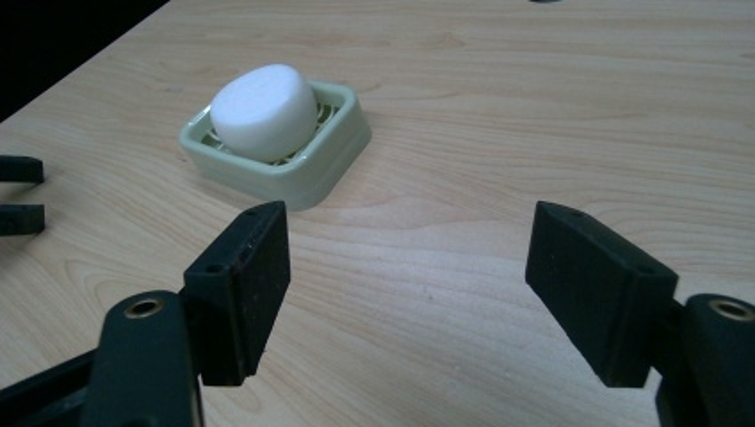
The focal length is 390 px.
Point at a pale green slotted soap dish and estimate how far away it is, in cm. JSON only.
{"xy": [294, 180], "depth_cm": 22.4}
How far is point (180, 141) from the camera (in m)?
0.269
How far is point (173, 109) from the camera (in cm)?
37.0
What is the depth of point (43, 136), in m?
0.409
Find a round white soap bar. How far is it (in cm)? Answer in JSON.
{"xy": [262, 107], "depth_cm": 23.2}
